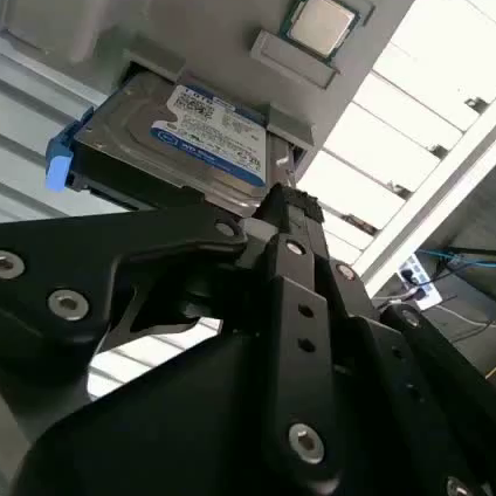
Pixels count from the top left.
**Question:** From this photo, how wide is the small silver chip seen at (322,22)?
**Answer:** ~33 mm

